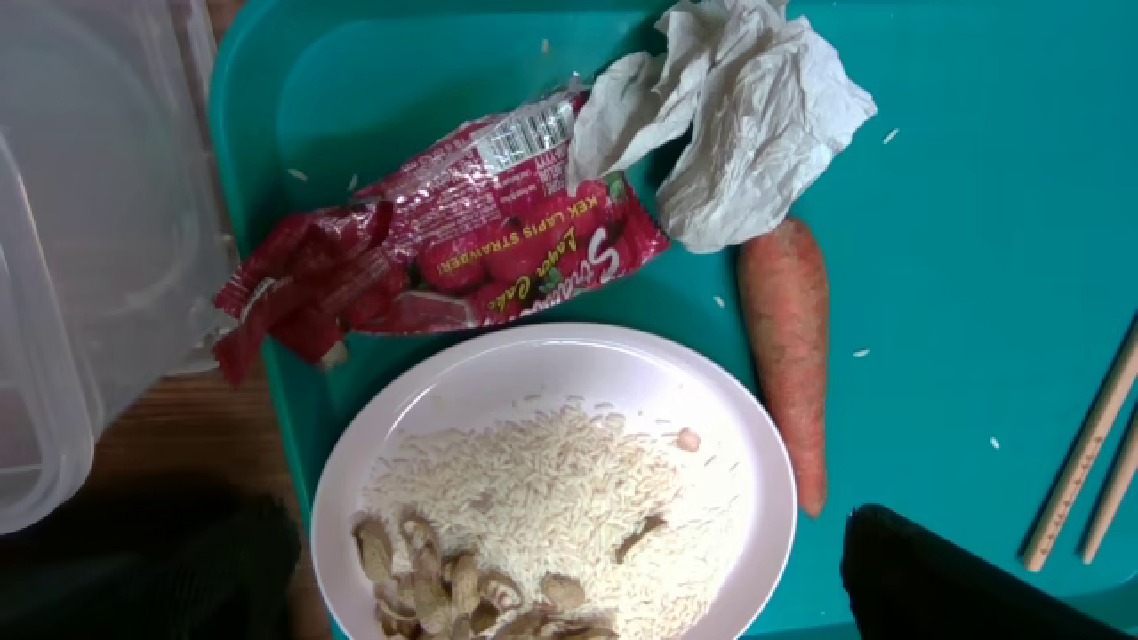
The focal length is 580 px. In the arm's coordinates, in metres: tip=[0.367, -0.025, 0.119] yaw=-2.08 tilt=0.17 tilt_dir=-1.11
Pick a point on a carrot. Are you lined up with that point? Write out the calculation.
Carrot: at (779, 256)
Where the gripper would land: (537, 329)
Gap right in the image ≈ 0.079 m
Gap up in the image ≈ 0.025 m
Image right, in the arm's axes = (cos(yaw), sin(yaw)) = (cos(-2.08), sin(-2.08)) = (-0.487, -0.873)
Image up, in the arm's axes = (-sin(yaw), cos(yaw)) = (0.873, -0.487)
Move = gap right × image right + gap up × image up = 0.079 × (-0.487, -0.873) + 0.025 × (0.873, -0.487) = (-0.017, -0.081) m
Target = tip + move = (0.367, -0.025) + (-0.017, -0.081) = (0.350, -0.106) m
Length of the move = √((-0.017)² + (-0.081)²) = 0.083 m
Lined up (within 0.02 m)? 0.083 ≥ 0.02, so no
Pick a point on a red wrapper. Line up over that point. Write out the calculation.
Red wrapper: at (464, 246)
Where the gripper would land: (537, 329)
Gap right in the image ≈ -0.022 m
Gap up in the image ≈ 0.028 m
Image right, in the arm's axes = (cos(yaw), sin(yaw)) = (cos(-2.08), sin(-2.08)) = (-0.487, -0.873)
Image up, in the arm's axes = (-sin(yaw), cos(yaw)) = (0.873, -0.487)
Move = gap right × image right + gap up × image up = -0.022 × (-0.487, -0.873) + 0.028 × (0.873, -0.487) = (0.035, 0.006) m
Target = tip + move = (0.367, -0.025) + (0.035, 0.006) = (0.402, -0.019) m
Length of the move = √(0.035² + 0.006²) = 0.036 m
Lined up already (within 0.02 m)? 0.036 ≥ 0.02, so no
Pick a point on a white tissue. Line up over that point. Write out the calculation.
White tissue: at (749, 79)
Where the gripper would land: (537, 329)
Gap right in the image ≈ 0.050 m
Gap up in the image ≈ 0.075 m
Image right, in the arm's axes = (cos(yaw), sin(yaw)) = (cos(-2.08), sin(-2.08)) = (-0.487, -0.873)
Image up, in the arm's axes = (-sin(yaw), cos(yaw)) = (0.873, -0.487)
Move = gap right × image right + gap up × image up = 0.050 × (-0.487, -0.873) + 0.075 × (0.873, -0.487) = (0.041, -0.080) m
Target = tip + move = (0.367, -0.025) + (0.041, -0.080) = (0.408, -0.105) m
Length of the move = √(0.041² + (-0.080)²) = 0.090 m
Lined up already (within 0.02 m)? 0.090 ≥ 0.02, so no
